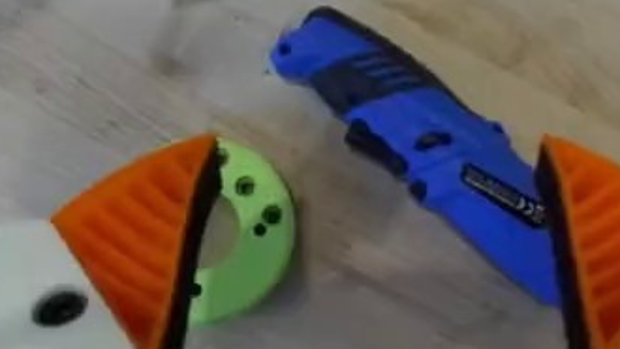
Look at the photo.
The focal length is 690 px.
Q: the point at (213, 126) further than 70 cm from cam
Format: JSON
A: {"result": false}
Q: What's the distance from my viewpoint to the point at (160, 74)? Measure in centimetres. Format: JSON
A: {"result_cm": 36.6}
Q: Camera-to-point at (551, 57) range? Measure in centimetres. Format: JSON
A: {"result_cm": 36.3}
